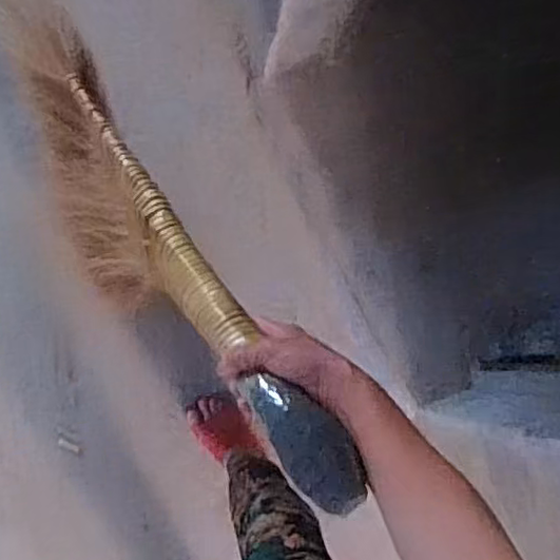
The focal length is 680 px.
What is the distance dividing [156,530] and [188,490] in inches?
3.70

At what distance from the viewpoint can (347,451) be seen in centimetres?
52.7

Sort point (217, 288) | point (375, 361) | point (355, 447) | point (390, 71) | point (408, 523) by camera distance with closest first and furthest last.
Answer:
point (408, 523), point (355, 447), point (217, 288), point (390, 71), point (375, 361)

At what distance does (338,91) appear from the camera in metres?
1.178

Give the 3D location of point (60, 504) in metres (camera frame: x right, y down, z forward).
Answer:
(-0.397, 0.406, 1.181)

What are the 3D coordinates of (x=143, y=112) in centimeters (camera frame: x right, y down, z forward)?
(-26.0, -31.5, 132.5)

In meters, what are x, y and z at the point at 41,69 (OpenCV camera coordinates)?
(-0.314, -0.274, 0.916)

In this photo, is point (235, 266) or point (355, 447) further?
point (235, 266)

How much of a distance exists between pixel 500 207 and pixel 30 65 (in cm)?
71.5

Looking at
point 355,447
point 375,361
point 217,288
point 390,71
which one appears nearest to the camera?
point 355,447

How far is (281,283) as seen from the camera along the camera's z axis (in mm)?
1290

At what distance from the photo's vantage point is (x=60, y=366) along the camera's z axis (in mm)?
1181

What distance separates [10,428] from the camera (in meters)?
1.175

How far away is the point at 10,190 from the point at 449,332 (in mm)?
810

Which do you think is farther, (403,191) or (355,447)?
(403,191)

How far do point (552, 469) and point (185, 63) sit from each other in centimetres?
94.6

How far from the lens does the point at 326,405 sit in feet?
1.792

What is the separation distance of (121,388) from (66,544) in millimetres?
303

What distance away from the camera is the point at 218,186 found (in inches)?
50.59

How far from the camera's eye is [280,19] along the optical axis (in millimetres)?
1051

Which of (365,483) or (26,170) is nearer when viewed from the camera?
(365,483)

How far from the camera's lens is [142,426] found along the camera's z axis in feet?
3.938

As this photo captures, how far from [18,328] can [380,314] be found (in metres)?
0.647
